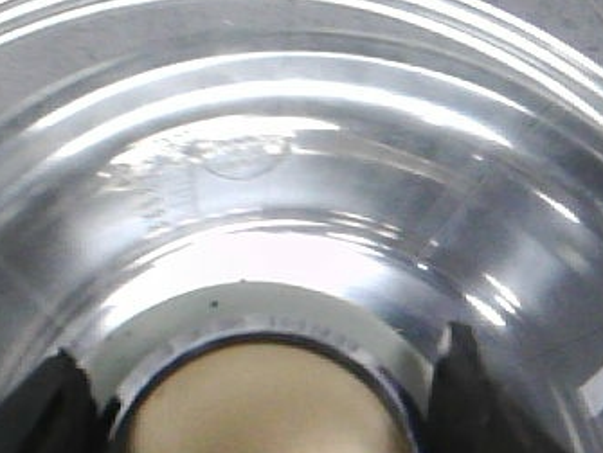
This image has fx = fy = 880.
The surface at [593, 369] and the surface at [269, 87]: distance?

Roughly 96 millimeters.

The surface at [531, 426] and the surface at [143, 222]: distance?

Roughly 116 millimeters.

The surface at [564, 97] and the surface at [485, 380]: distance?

Roughly 93 millimeters.

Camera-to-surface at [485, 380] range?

I'd estimate 110 millimeters.

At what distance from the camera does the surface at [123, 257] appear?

195 millimeters or so.

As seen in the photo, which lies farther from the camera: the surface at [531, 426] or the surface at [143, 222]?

Farther: the surface at [143, 222]

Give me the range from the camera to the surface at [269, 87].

Looks like 189 millimeters.

